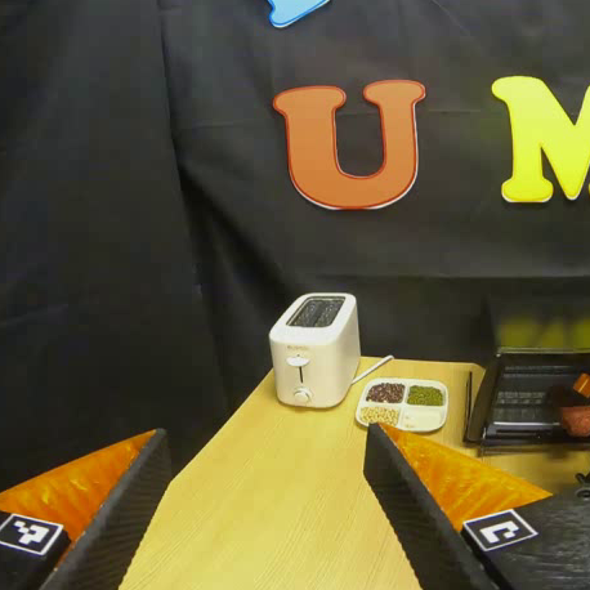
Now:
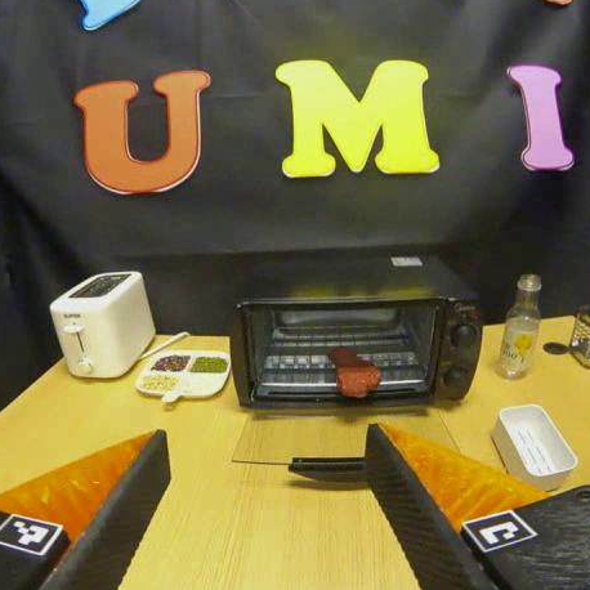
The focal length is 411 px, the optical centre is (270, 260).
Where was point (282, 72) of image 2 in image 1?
[498, 88]
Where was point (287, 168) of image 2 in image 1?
[507, 191]
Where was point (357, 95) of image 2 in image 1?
[571, 117]
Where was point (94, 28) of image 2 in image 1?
[284, 26]
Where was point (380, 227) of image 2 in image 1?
[589, 258]
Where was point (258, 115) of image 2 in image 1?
[475, 132]
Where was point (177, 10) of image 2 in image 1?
[376, 12]
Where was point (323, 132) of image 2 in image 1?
[542, 154]
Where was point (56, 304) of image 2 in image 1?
[275, 332]
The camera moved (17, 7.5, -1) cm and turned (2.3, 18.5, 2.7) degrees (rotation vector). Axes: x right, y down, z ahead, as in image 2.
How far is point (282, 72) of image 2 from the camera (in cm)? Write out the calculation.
In image 1: (498, 88)
Lens distortion: too large to triangulate
Estimated depth ~ 76.7 cm
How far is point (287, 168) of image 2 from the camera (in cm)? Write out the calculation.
In image 1: (507, 191)
Lens distortion: too large to triangulate
Estimated depth ~ 81.2 cm
